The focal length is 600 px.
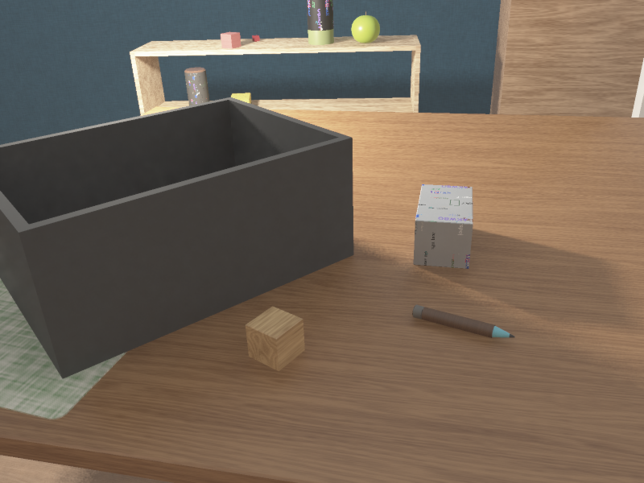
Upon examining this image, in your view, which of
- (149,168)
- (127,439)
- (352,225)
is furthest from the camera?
(149,168)

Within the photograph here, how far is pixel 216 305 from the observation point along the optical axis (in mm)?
712

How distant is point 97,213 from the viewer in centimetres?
58.1

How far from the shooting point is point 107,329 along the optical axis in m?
0.631

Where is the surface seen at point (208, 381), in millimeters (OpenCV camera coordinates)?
(-116, 144, 609)

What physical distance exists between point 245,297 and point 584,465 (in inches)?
16.17

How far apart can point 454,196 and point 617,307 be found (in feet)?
0.842

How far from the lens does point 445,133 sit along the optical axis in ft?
4.329

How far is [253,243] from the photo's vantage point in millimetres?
714

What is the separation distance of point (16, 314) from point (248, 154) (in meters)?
0.412

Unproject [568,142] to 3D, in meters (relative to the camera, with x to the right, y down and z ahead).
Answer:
(0.512, -0.206, 1.237)

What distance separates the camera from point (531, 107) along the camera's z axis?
1818 mm

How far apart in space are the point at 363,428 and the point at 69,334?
310 millimetres

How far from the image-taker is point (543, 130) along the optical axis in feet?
4.315

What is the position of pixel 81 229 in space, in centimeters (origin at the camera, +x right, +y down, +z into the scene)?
(-23.2, -1.2, 57.6)

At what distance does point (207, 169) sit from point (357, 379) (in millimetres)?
501

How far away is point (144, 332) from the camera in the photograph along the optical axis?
26.04 inches

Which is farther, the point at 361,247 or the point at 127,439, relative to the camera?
the point at 361,247

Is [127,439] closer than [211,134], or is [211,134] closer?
[127,439]

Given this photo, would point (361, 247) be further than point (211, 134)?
No

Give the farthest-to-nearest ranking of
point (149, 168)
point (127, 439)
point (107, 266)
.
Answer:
point (149, 168) → point (107, 266) → point (127, 439)

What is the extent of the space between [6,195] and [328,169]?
0.433 metres

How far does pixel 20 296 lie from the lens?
2.255 feet
